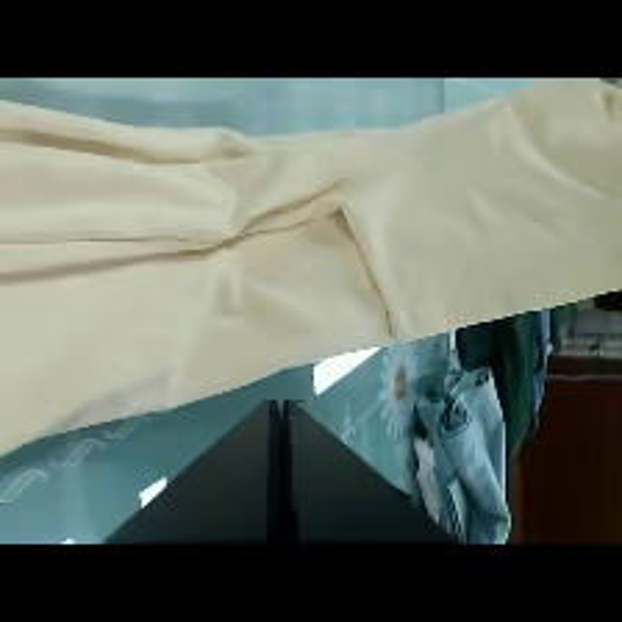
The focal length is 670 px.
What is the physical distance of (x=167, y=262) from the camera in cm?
36.5

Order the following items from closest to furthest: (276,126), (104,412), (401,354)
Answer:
(104,412), (276,126), (401,354)

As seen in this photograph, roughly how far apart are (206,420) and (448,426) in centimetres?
38.5

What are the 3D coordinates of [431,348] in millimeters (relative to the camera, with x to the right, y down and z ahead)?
(164, 31, 771)

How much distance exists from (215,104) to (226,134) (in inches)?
0.74

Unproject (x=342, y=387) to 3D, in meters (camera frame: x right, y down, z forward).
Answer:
(0.045, 0.055, 0.564)

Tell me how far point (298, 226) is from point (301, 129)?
0.081 m

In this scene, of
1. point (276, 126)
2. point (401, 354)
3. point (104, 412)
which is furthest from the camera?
point (401, 354)

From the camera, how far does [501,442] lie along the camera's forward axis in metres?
0.796

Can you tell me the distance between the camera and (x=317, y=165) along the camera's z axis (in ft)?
1.517

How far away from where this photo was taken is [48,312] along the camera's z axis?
0.298 m

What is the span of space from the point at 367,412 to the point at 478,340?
1.081 ft

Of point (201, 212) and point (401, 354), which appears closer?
point (201, 212)

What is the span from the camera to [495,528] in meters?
0.766

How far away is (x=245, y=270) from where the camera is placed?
16.29 inches

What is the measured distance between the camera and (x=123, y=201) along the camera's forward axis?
33.5 cm

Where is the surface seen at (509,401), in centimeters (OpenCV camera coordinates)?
(29.6, 10.7, 90.0)

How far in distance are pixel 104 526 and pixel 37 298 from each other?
0.121m

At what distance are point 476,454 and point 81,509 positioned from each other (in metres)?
0.512

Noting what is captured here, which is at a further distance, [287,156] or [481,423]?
[481,423]

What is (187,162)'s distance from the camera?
37.5cm

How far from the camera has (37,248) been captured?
0.957 ft

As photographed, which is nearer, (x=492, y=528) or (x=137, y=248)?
(x=137, y=248)
